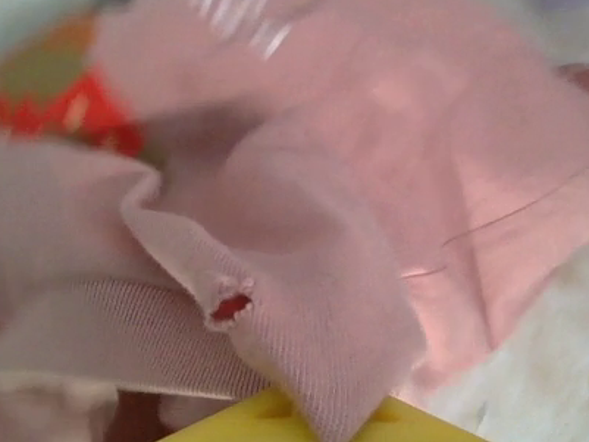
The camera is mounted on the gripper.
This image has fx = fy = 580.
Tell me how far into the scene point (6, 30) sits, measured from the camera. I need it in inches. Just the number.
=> 11.1
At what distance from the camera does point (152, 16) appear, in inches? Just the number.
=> 10.5
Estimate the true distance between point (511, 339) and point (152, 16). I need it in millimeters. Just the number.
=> 280
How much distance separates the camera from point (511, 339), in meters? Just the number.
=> 0.359
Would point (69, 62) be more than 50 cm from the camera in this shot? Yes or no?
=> no
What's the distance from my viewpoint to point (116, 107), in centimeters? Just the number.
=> 24.6
